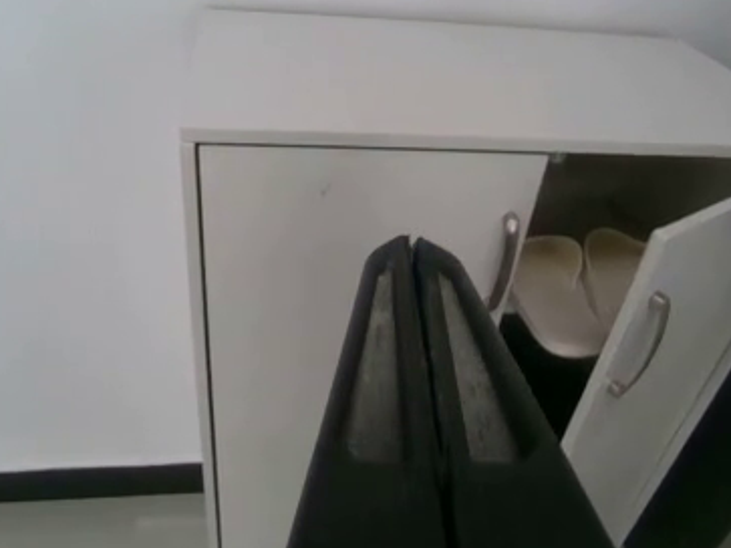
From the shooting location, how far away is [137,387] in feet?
2.845

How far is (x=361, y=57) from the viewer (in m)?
0.523

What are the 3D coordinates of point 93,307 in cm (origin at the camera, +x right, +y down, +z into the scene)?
(-32.5, 4.0, 78.0)

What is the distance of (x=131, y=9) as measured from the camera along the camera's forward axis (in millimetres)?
598

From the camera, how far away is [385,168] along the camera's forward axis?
422 mm

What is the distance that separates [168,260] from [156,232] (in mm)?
39

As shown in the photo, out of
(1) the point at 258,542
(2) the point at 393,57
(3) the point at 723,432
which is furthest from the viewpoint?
(3) the point at 723,432

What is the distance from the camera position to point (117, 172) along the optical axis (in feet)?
2.248

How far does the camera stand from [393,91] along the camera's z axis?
46.6 centimetres

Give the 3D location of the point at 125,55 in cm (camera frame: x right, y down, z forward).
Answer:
(-22.6, -20.5, 61.9)

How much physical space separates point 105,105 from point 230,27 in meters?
0.167

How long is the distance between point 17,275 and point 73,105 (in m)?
0.222

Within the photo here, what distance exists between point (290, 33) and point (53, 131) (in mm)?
270

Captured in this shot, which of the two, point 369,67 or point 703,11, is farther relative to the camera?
point 703,11

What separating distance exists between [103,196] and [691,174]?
0.597m

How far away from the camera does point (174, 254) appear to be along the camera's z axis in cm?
74.7

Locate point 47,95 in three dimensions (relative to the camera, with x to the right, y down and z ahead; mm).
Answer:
(-306, -171, 630)

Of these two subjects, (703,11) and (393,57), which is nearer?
(393,57)

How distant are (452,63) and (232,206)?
0.232 metres

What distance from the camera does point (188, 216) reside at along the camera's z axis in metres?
0.405

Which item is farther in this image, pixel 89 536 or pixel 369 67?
pixel 89 536

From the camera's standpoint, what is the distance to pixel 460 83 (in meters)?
0.495

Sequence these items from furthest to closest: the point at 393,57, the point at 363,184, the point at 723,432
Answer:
the point at 723,432
the point at 393,57
the point at 363,184
